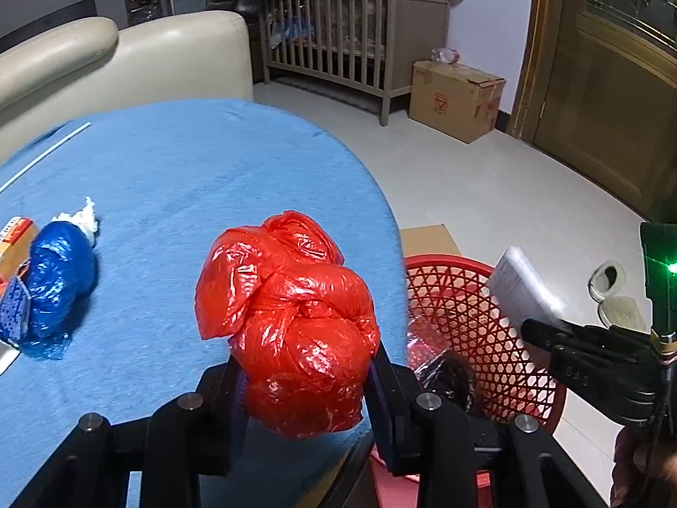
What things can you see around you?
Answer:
Table with blue cloth, plastic bags, red basket, cream sofa, cardboard box, door, another gripper
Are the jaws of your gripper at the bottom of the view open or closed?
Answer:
They are partly open, with an object between them.
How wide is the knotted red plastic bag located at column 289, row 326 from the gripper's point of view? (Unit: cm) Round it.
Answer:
Around 5 cm, I'd say.
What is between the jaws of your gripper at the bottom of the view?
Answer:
A crumpled red plastic bag
